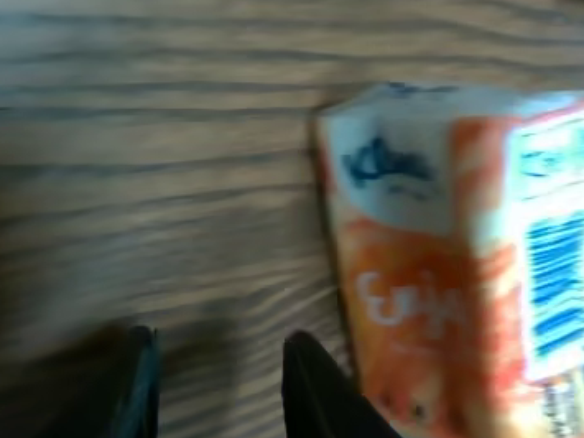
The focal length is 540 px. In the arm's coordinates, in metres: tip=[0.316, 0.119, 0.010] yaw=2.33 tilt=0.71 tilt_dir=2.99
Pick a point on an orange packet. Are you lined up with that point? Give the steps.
Orange packet: pixel (471, 280)
Going straight down, the gripper lands at: (184, 332)
Error right in the picture: about 0.036 m
Error up in the picture: about 0.014 m
Picture right, in the arm's axes = (cos(yaw), sin(yaw)) = (cos(2.33), sin(2.33)) = (-0.688, 0.725)
Picture up, in the arm's axes = (-sin(yaw), cos(yaw)) = (-0.725, -0.688)
Move = error right * picture right + error up * picture up = 0.036 * (-0.688, 0.725) + 0.014 * (-0.725, -0.688) = (-0.035, 0.016) m
Target = tip + move = (0.316, 0.119) + (-0.035, 0.016) = (0.281, 0.135) m
Length of the move = sqrt((-0.035)^2 + 0.016^2) = 0.038 m
Lined up (within 0.02 m)? 0.038 >= 0.02, so no
